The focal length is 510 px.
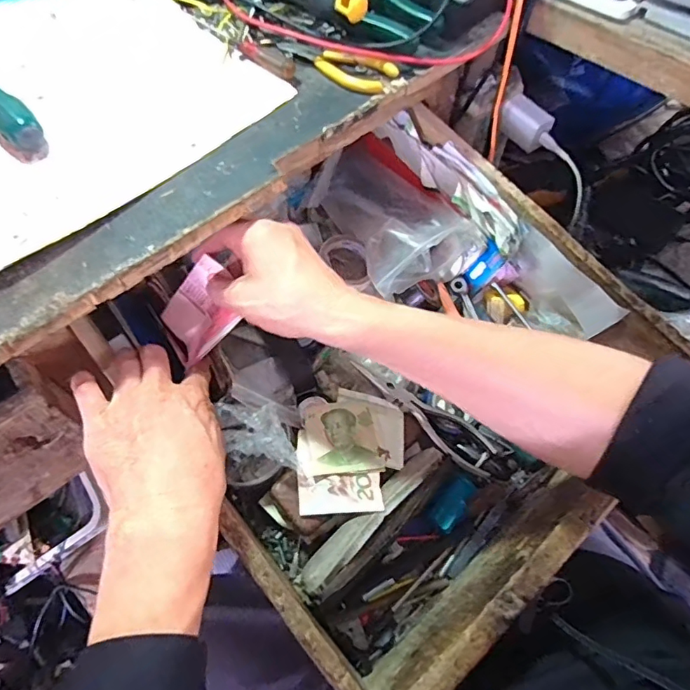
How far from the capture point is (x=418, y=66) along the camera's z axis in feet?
1.384

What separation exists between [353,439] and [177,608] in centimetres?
20.3

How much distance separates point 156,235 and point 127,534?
0.190 meters

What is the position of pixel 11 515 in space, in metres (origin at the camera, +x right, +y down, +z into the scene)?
(-0.290, 0.147, 0.436)

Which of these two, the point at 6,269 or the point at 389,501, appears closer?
the point at 6,269

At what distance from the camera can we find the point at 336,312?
1.160ft

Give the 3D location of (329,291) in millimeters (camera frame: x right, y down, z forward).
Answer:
(-12, -38, 360)

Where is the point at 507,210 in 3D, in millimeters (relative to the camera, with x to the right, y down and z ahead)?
(151, -128, 489)

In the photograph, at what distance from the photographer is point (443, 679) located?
1.155 ft

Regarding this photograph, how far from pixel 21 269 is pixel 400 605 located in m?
0.395

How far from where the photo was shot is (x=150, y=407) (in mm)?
343

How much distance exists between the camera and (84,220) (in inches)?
13.54

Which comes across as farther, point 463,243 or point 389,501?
point 463,243

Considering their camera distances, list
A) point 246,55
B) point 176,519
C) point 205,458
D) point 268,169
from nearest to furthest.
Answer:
point 176,519 < point 205,458 < point 268,169 < point 246,55

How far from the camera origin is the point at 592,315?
50.2 centimetres

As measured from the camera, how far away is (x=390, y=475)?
438mm

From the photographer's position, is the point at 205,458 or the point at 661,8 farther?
the point at 661,8

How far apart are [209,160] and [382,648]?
414 mm

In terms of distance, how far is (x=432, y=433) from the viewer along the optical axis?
469mm

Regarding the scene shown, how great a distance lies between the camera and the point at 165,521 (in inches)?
11.80

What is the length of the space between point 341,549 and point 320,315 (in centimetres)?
18.6

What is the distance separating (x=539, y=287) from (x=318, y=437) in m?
0.276

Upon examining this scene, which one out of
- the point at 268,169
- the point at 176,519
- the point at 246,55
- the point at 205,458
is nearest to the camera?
the point at 176,519
